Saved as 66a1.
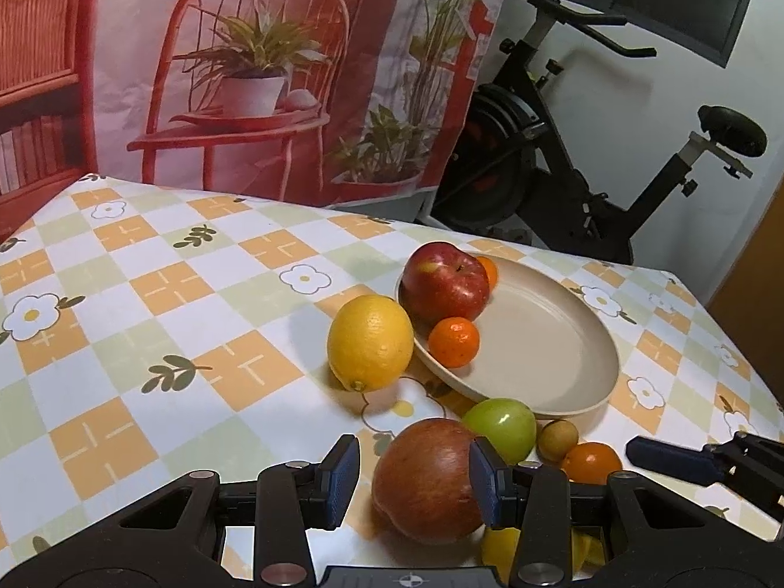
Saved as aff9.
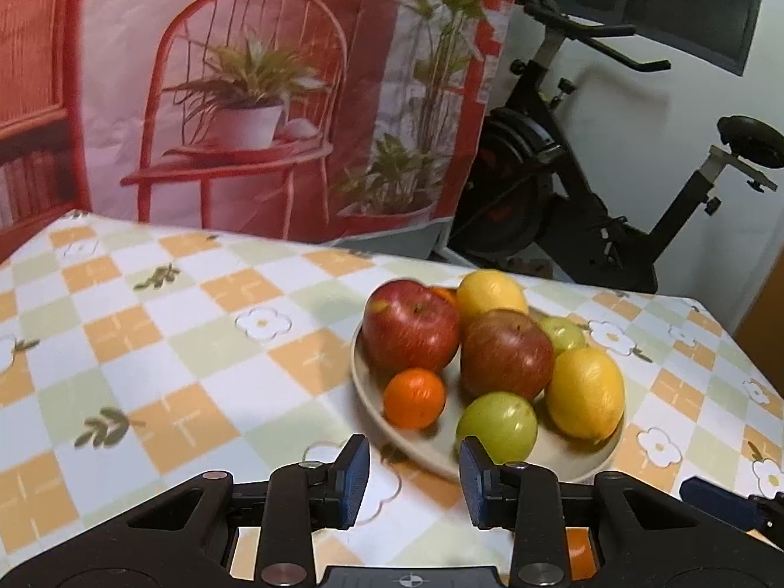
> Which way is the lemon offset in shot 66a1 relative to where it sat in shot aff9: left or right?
left
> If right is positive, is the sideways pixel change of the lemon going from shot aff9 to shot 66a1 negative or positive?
negative
